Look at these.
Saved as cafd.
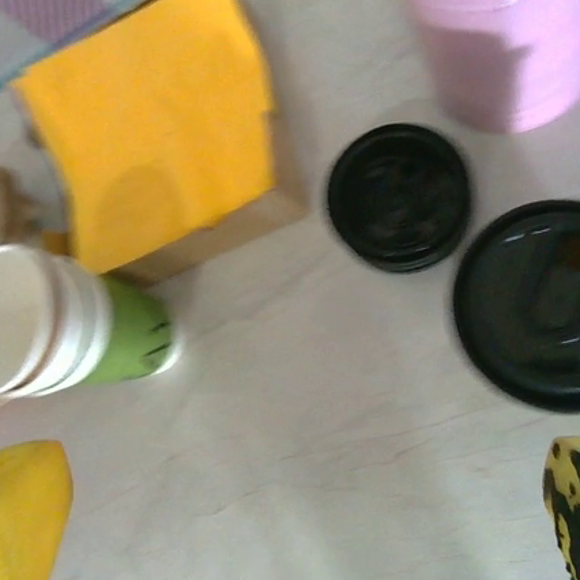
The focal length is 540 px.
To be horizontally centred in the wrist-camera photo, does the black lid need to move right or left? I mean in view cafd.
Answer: left
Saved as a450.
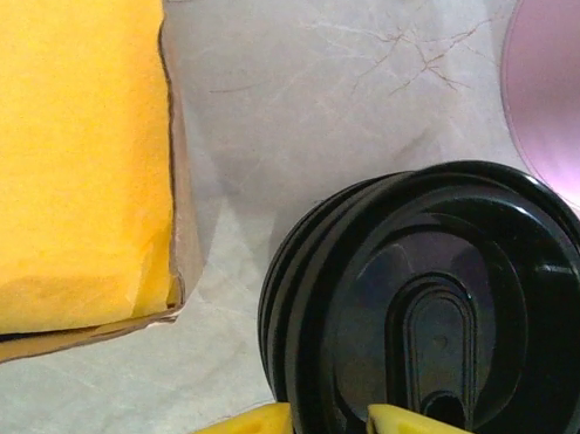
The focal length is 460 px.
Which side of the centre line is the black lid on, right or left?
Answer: right
